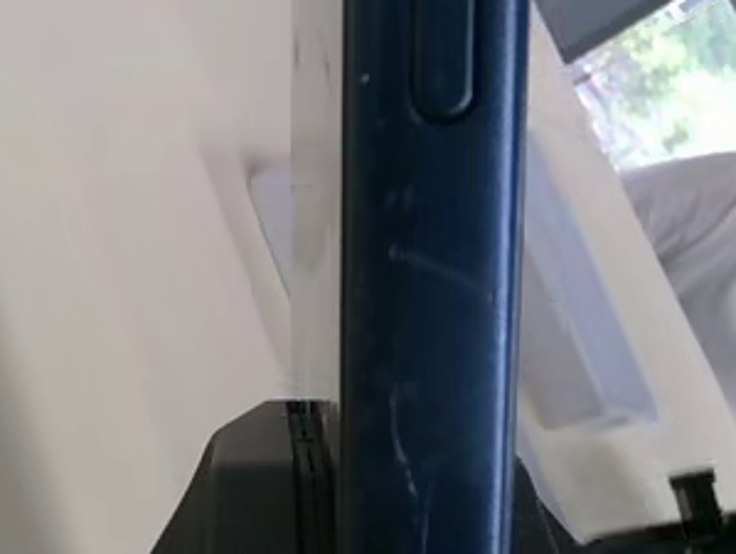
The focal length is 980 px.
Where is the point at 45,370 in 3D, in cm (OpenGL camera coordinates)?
(-6.5, -1.9, -19.0)

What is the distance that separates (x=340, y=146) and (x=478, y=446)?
2.0 cm

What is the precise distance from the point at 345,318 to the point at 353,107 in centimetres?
1.3

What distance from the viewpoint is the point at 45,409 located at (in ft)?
0.608

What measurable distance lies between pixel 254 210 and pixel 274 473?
22.1 centimetres

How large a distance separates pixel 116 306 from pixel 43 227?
24mm

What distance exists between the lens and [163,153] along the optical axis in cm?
26.2

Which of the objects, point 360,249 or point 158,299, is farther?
point 158,299

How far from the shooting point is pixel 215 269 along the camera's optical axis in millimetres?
258

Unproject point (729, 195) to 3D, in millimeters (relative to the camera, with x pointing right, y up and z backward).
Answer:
(357, 79, -1020)

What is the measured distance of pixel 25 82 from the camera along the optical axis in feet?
0.737

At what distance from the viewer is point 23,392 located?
182 mm

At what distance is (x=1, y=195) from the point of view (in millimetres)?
201

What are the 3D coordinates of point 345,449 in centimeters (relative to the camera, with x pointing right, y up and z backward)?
(-0.1, -1.1, -6.0)

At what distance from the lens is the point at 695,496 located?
0.372 meters

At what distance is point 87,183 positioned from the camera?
0.746 feet

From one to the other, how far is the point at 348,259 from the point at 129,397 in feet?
0.515

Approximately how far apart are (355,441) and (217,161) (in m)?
0.234

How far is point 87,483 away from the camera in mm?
185

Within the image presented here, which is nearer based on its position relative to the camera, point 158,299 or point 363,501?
point 363,501
